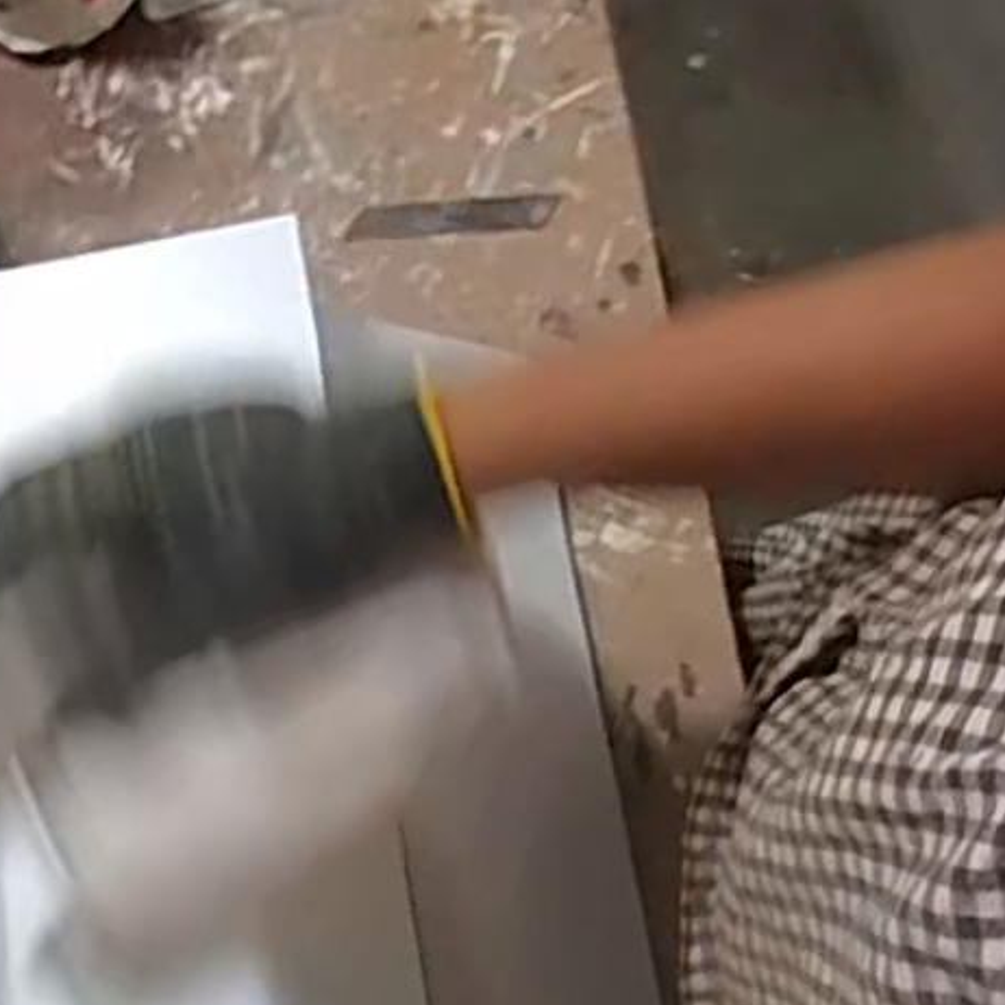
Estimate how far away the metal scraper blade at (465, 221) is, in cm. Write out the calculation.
Edge pixels: (346, 226), (556, 211)
Real size ≈ 10.0 cm
Apparent size = sqrt((556 - 346)^2 + (226 - 211)^2) = 211 px
Focal length ≈ 1420 px
Distance from the camera = focal length * real size / apparent size = 1420 * 10.0 / 211 = 67.3 cm
